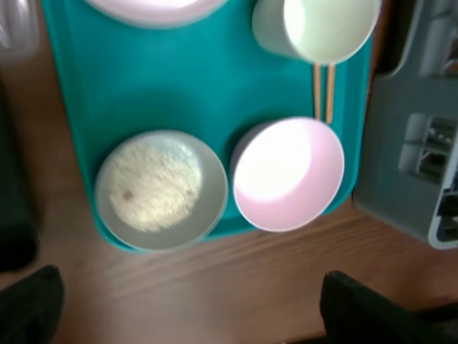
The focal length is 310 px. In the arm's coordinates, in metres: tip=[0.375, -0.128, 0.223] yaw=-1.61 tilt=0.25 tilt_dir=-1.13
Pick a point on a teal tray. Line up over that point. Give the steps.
Teal tray: at (189, 79)
Going straight down, the gripper lands at: (142, 131)
Gap right in the image ≈ 0.047 m
Gap up in the image ≈ 0.048 m
Image right, in the arm's axes = (cos(yaw), sin(yaw)) = (cos(-1.61), sin(-1.61)) = (-0.039, -0.999)
Image up, in the arm's axes = (-sin(yaw), cos(yaw)) = (0.999, -0.039)
Move = gap right · image right + gap up · image up = 0.047 · (-0.039, -0.999) + 0.048 · (0.999, -0.039) = (0.046, -0.049) m
New position = tip + move = (0.375, -0.128) + (0.046, -0.049) = (0.421, -0.177) m
Length of the move = √(0.046² + (-0.049)²) = 0.067 m
Lined up before the move (within 0.02 m)? 0.067 ≥ 0.02, so no
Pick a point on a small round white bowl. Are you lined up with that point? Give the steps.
Small round white bowl: at (286, 161)
Going straight down, the gripper lands at: (142, 131)
Gap right in the image ≈ 0.156 m
Gap up in the image ≈ -0.038 m
Image right, in the arm's axes = (cos(yaw), sin(yaw)) = (cos(-1.61), sin(-1.61)) = (-0.039, -0.999)
Image up, in the arm's axes = (-sin(yaw), cos(yaw)) = (0.999, -0.039)
Move = gap right · image right + gap up · image up = 0.156 · (-0.039, -0.999) + (-0.038) · (0.999, -0.039) = (-0.044, -0.154) m
New position = tip + move = (0.375, -0.128) + (-0.044, -0.154) = (0.331, -0.282) m
Length of the move = √((-0.044)² + (-0.154)²) = 0.160 m
Lined up (within 0.02 m)? 0.160 ≥ 0.02, so no
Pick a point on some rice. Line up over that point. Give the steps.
Rice: at (156, 181)
Going straight down, the gripper lands at: (142, 131)
Gap right in the image ≈ 0.010 m
Gap up in the image ≈ -0.048 m
Image right, in the arm's axes = (cos(yaw), sin(yaw)) = (cos(-1.61), sin(-1.61)) = (-0.039, -0.999)
Image up, in the arm's axes = (-sin(yaw), cos(yaw)) = (0.999, -0.039)
Move = gap right · image right + gap up · image up = 0.010 · (-0.039, -0.999) + (-0.048) · (0.999, -0.039) = (-0.048, -0.008) m
New position = tip + move = (0.375, -0.128) + (-0.048, -0.008) = (0.327, -0.136) m
Length of the move = √((-0.048)² + (-0.008)²) = 0.049 m
Lined up before the move (within 0.02 m)? 0.049 ≥ 0.02, so no
